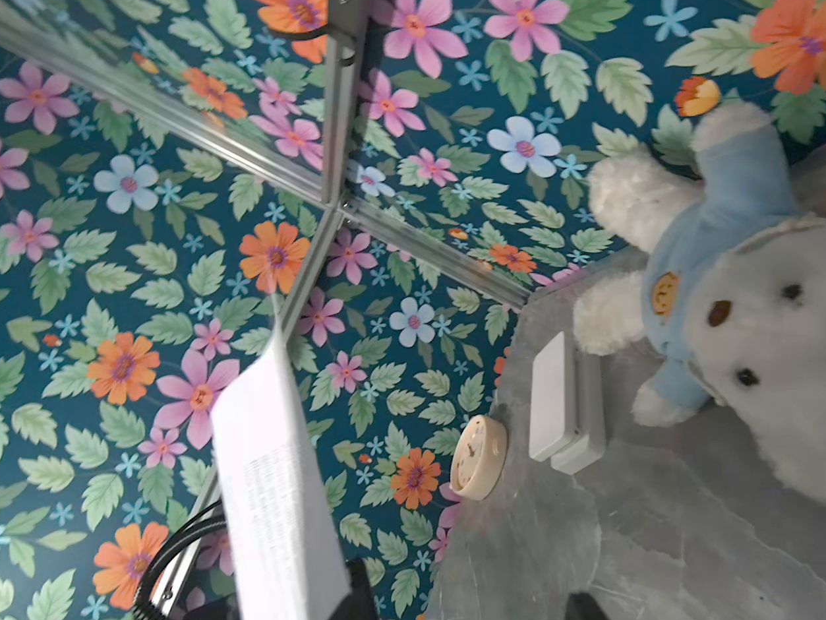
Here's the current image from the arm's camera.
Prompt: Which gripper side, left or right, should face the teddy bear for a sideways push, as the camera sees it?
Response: right

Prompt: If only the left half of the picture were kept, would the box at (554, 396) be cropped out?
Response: yes

